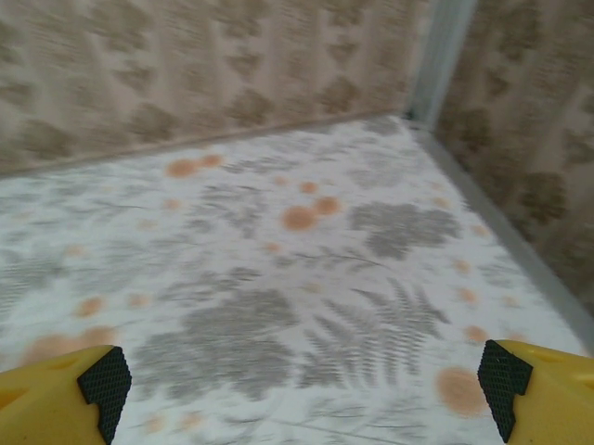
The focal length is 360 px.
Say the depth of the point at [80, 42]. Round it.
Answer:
Estimated at 16 inches.
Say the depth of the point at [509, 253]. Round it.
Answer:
Estimated at 16 inches.
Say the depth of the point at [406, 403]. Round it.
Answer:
Estimated at 12 inches.
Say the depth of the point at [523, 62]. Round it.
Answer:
Estimated at 16 inches.
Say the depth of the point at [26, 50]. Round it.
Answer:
Estimated at 16 inches.
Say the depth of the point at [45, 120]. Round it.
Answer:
Estimated at 18 inches.
